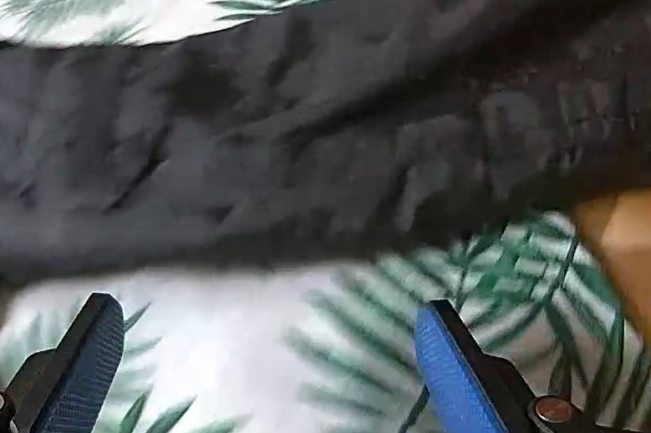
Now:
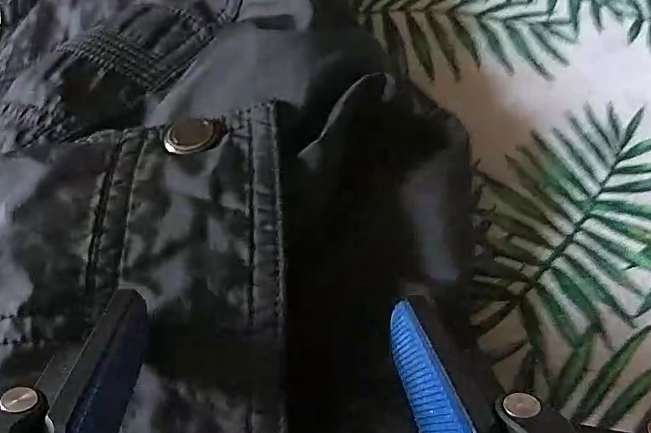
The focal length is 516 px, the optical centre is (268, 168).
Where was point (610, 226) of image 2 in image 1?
hidden
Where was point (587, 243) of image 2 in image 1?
hidden
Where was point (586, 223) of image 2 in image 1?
hidden
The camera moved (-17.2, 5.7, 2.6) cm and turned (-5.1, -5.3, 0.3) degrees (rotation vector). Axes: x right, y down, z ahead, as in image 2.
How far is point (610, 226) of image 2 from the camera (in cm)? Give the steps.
Match in image 1: hidden, so can't triangulate
Estimated depth ≈ 14.3 cm
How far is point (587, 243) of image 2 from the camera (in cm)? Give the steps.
Match in image 1: hidden, so can't triangulate
Estimated depth ≈ 14.3 cm
